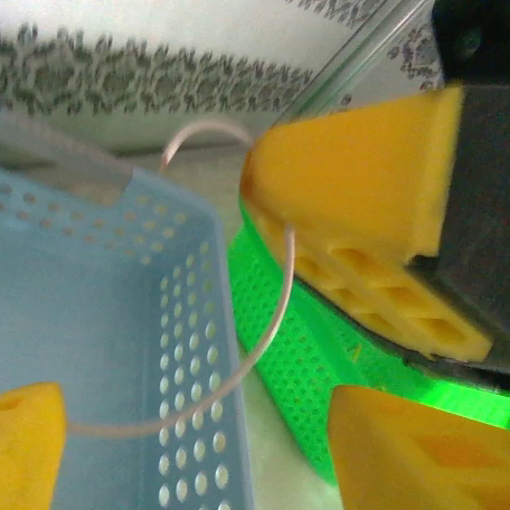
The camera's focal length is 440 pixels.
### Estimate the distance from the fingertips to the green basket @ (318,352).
The green basket @ (318,352) is 201 millimetres away.

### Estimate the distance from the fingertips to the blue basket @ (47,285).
The blue basket @ (47,285) is 205 millimetres away.

